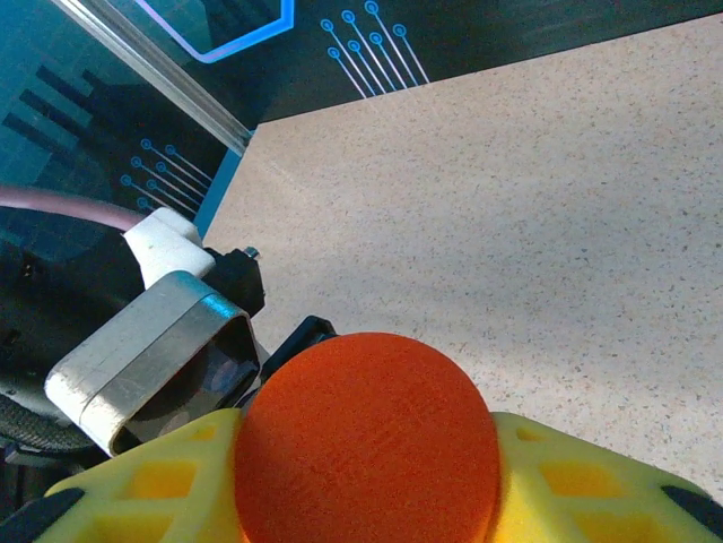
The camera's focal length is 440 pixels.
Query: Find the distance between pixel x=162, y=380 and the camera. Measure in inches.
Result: Estimated at 3.7 inches.
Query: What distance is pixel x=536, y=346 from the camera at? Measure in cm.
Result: Close to 37.1 centimetres.
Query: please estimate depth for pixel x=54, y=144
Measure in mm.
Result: Around 647 millimetres.
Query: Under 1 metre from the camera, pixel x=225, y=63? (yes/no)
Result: yes
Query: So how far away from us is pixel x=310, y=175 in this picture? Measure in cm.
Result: About 66.6 centimetres.
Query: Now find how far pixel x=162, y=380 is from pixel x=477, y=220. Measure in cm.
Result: 40.9 centimetres or so.
